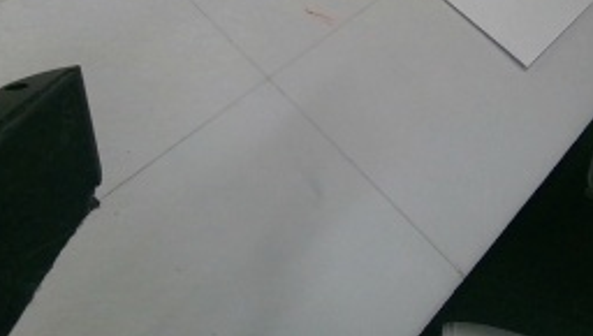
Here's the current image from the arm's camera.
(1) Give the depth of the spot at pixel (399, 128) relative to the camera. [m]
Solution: 0.207 metres.
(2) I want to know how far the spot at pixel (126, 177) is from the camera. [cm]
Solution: 18.0 centimetres.
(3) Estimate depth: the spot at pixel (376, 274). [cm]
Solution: 18.2 centimetres.
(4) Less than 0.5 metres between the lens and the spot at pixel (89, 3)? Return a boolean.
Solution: True
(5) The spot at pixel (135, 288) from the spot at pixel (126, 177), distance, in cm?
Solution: 3.9 centimetres.
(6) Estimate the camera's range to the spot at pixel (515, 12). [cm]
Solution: 24.3 centimetres.
